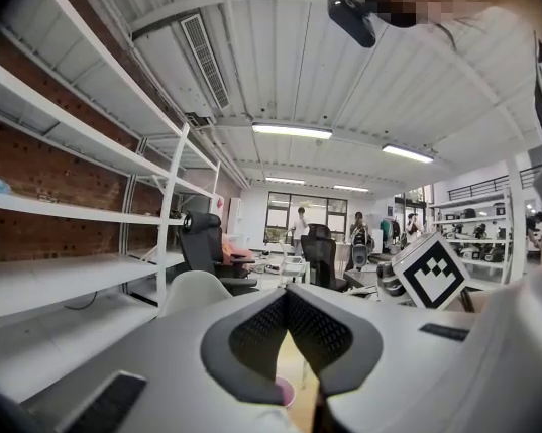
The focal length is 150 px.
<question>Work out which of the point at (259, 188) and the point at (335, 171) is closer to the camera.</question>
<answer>the point at (335, 171)</answer>
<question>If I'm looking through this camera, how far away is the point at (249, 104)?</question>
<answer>1.96 m</answer>
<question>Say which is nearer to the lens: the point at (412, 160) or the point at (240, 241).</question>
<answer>the point at (412, 160)</answer>
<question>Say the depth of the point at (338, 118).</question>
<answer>1.95 m</answer>
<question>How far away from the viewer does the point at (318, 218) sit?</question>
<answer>4.35 m</answer>
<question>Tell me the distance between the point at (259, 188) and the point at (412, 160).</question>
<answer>4.21 m</answer>
